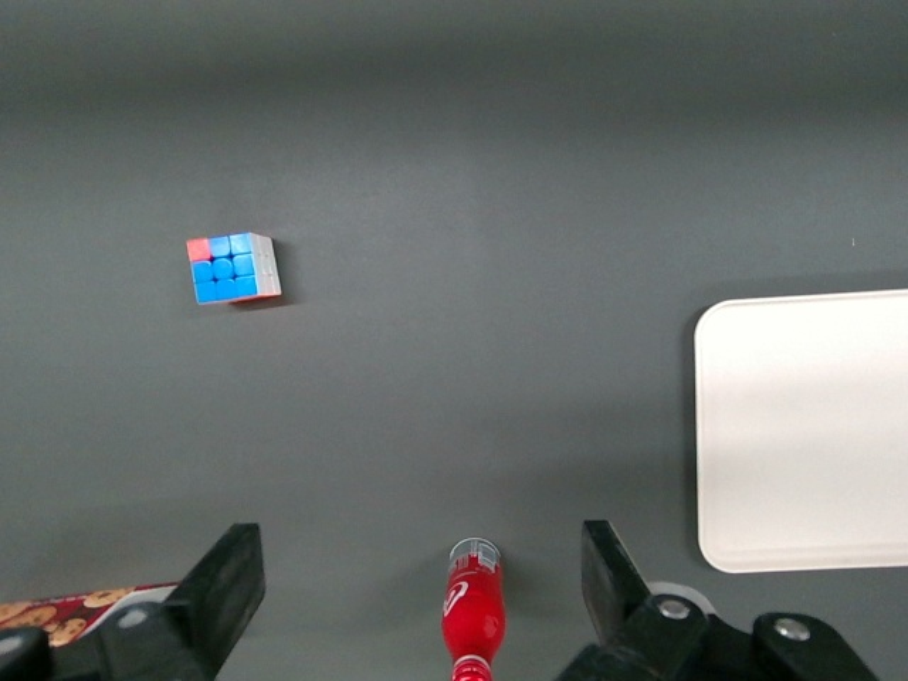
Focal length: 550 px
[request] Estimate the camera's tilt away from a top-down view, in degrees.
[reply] 6
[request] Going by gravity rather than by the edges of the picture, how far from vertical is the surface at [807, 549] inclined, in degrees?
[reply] 90
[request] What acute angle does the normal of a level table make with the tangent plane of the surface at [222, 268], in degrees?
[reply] 87
